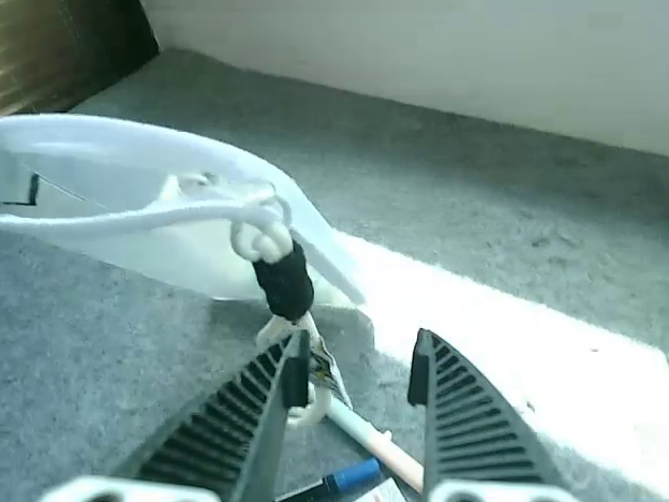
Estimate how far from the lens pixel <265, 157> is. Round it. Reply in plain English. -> Maybe 49 cm.
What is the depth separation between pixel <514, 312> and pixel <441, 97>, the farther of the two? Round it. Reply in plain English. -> Pixel <441, 97> sits 17 cm further back.
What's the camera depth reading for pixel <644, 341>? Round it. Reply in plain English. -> About 29 cm.
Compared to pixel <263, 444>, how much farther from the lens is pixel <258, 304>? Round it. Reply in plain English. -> It's 27 cm deeper.
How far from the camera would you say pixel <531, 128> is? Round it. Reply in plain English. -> 45 cm.
